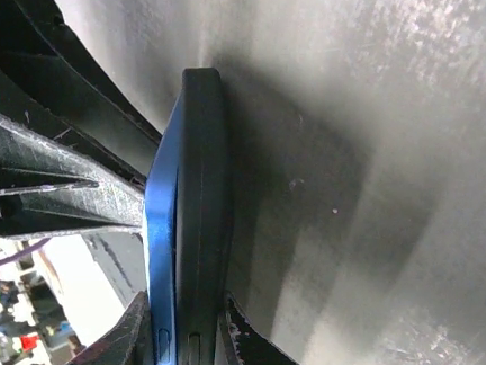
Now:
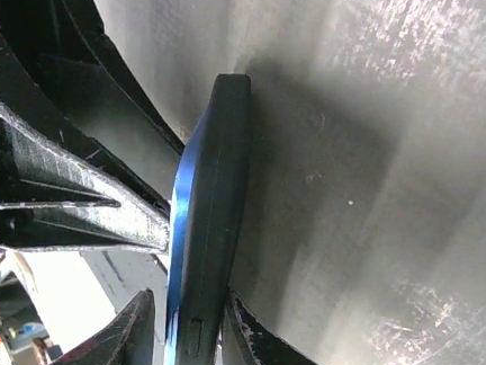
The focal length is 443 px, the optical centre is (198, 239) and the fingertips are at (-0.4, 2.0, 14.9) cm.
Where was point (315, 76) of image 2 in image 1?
[288, 72]
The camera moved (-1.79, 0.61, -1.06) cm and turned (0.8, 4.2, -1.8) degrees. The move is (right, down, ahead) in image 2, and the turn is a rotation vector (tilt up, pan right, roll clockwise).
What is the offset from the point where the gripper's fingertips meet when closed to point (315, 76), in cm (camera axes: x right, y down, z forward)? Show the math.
In image 1: (288, 72)
Lens distortion: small
Corrected for the turn = (288, 72) rotated by (-0.8, -4.2, 1.8) degrees = (259, 83)
Disparity in x = 259 - 315 = -56 px
Pixels from centre = 259 - 198 = 61 px
Depth = (focal length · move right - pixels from centre · move ahead) / disparity = (443 · (-1.79) - 61 · (-1.06)) / (-56) = (-792.97 - (-64.66)) / (-56) = -728.31 / (-56) = 13.0 cm
Right of the camera = (x - centre x) · depth / focal length = (315 - 198) · 13.0 / 443 = 3.4 cm
Down from the camera = (y - centre y) · depth / focal length = (76 - 239) · 13.0 / 443 = -4.8 cm
From the fingertips = (right, down, depth) - fingertips = (3.4, -4.8, 13.0) - (-0.4, 2.0, 14.9) = (3.8, -6.8, -1.9) cm
Would the fingertips close on that exact spot? no
